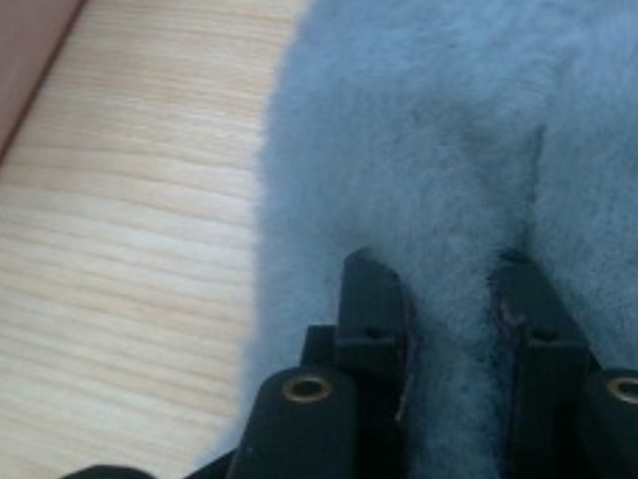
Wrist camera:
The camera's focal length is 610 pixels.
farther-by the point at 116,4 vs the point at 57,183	1.3 inches
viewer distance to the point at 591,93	5.0 inches
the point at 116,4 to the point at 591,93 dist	7.6 inches
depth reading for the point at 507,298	3.4 inches
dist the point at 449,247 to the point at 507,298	1.0 inches
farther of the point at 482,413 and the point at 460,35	the point at 460,35
